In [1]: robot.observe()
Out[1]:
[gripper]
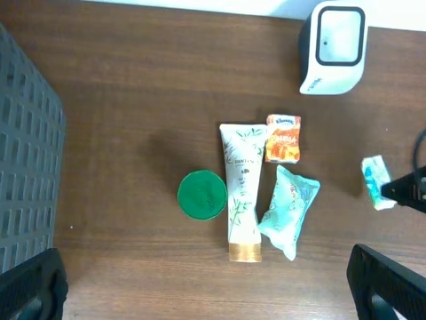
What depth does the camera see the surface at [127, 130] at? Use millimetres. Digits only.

471

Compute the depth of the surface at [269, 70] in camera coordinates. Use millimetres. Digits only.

505

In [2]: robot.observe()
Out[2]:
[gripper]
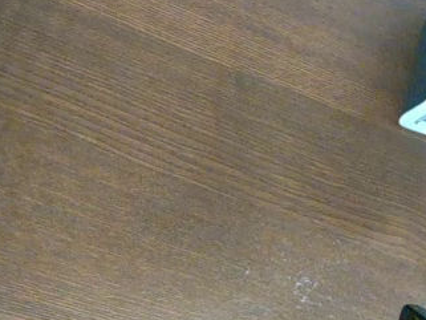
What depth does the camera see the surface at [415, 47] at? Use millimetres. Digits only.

413

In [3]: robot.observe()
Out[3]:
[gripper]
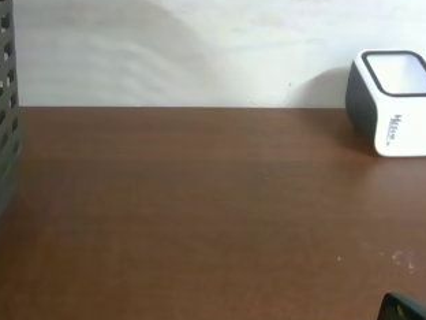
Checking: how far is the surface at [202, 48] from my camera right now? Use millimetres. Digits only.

596

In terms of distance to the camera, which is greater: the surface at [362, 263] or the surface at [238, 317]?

surface at [362, 263]

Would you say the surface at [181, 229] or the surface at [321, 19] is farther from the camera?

surface at [321, 19]

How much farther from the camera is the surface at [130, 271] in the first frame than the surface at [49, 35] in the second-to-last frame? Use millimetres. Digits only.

92

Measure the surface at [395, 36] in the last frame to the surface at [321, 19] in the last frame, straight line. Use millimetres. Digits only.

99

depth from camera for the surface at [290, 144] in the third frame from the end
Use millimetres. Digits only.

461

